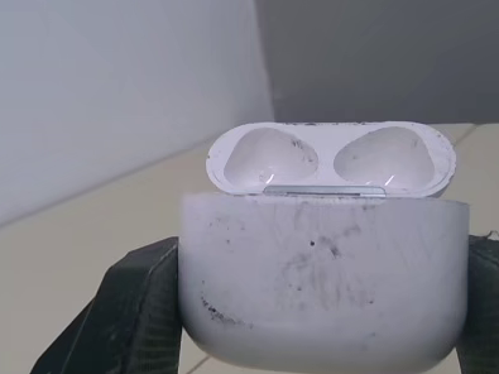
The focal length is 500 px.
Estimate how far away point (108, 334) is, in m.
0.066
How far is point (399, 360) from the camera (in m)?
0.077
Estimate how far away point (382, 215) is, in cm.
7.7
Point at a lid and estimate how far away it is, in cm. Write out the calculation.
Location: (388, 158)
Edges: (207, 159), (455, 159)
Size in the image = 455 − 207 = 248 px
Physical size ≈ 4.5 cm
Distance from the camera = focal length × physical size / size in the image = 500 × 4.5 / 248 = 9.1 cm
